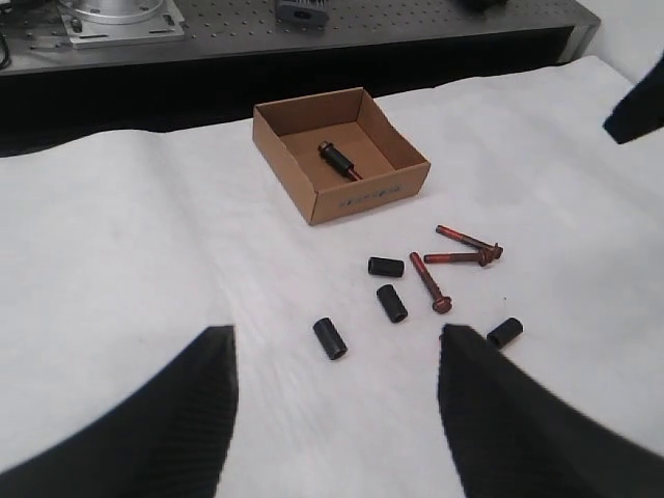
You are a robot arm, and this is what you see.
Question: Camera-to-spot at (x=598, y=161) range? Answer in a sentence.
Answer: The camera is separated from the spot at (x=598, y=161) by 70.3 cm.

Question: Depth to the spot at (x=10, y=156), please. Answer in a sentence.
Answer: In camera coordinates, the spot at (x=10, y=156) has a depth of 53.4 cm.

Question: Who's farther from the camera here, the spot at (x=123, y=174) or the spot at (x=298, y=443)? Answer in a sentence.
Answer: Out of the spot at (x=123, y=174) and the spot at (x=298, y=443), the one further from the camera is the spot at (x=123, y=174).

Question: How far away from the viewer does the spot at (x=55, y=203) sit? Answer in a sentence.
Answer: The range from the camera to the spot at (x=55, y=203) is 47.7 cm.

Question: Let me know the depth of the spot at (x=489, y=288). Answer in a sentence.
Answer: The depth of the spot at (x=489, y=288) is 52.1 cm.

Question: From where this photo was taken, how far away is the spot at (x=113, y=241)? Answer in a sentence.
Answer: The z-distance from the camera to the spot at (x=113, y=241) is 46.3 cm.

